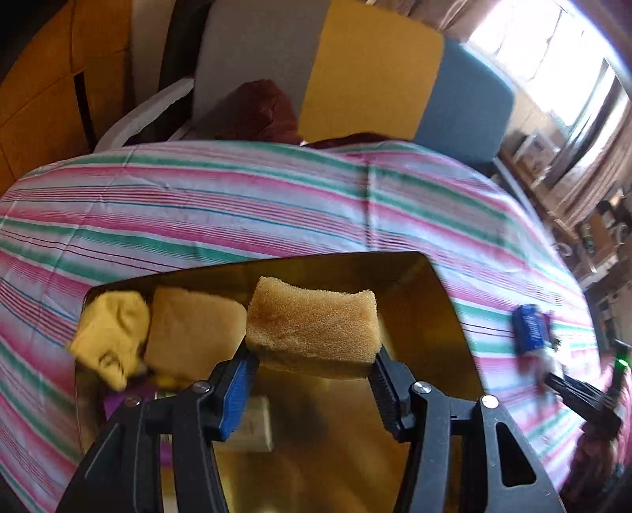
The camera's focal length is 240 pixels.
how far away is the yellow cloth at pixel (x=110, y=336) from the camera in this shot
(in inches) Number only.
4.1
Which is nearer to us in this shot, the tan sponge at pixel (x=311, y=320) or the spot at (x=398, y=330)?
tan sponge at pixel (x=311, y=320)
What is the depth value of the gold-lined box at pixel (x=430, y=315), in inches? Number only.
7.5
From the camera's point of view, which is nearer: the spot at (x=477, y=116) or the white box at pixel (x=257, y=422)?
white box at pixel (x=257, y=422)
Does the spot at (x=232, y=156) appear closer to the camera than the spot at (x=302, y=94) in this picture? (yes/no)
yes
which is nearer, the spot at (x=175, y=329) or the spot at (x=398, y=162)
spot at (x=175, y=329)
distance the spot at (x=364, y=198) and the white box at pixel (x=257, y=422)
(in inches) Number only.
10.7
